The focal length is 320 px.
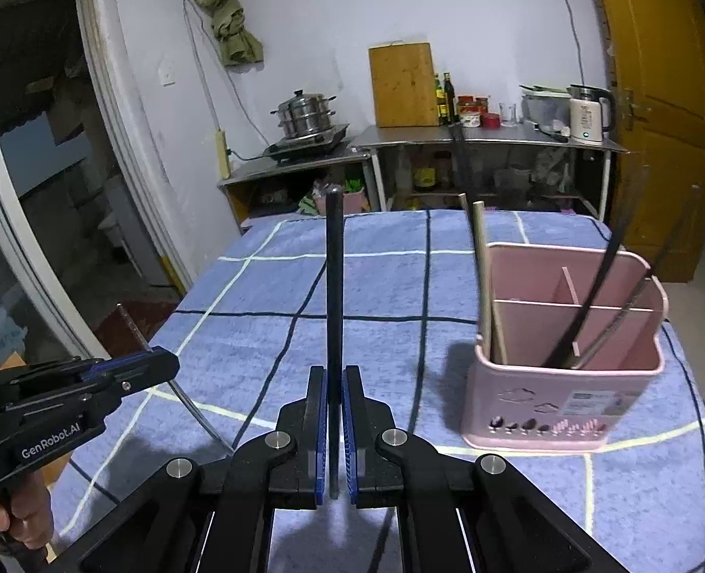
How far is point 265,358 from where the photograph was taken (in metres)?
0.323

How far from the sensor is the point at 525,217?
44.8 cm

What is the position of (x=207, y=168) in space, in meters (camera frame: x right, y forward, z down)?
(-0.582, 1.138, -0.489)

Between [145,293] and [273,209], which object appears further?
[145,293]

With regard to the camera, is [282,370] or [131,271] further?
[131,271]

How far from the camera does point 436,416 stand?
235 mm

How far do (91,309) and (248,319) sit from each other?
2.158 meters

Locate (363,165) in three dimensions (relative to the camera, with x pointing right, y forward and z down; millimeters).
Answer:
(43, 1080, -432)

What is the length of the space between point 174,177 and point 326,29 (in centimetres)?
93.8

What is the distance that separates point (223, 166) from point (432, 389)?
127.2 cm

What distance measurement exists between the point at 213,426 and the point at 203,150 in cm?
119.0

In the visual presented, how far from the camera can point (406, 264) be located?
41.3 cm

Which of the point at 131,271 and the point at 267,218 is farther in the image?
the point at 131,271

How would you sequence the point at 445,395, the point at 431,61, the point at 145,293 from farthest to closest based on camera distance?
the point at 145,293, the point at 431,61, the point at 445,395

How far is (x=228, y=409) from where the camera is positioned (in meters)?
0.273

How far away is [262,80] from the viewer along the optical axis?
1271mm

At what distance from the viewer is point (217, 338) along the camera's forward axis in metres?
0.359

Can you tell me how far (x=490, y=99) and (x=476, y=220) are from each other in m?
1.390

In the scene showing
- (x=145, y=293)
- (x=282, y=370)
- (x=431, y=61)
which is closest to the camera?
(x=282, y=370)

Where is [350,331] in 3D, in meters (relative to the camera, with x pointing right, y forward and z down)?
(-0.001, 0.334, 0.047)

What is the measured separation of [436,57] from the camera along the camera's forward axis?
3.537 feet

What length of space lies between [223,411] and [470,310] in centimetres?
27.2

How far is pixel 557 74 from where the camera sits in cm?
95.2
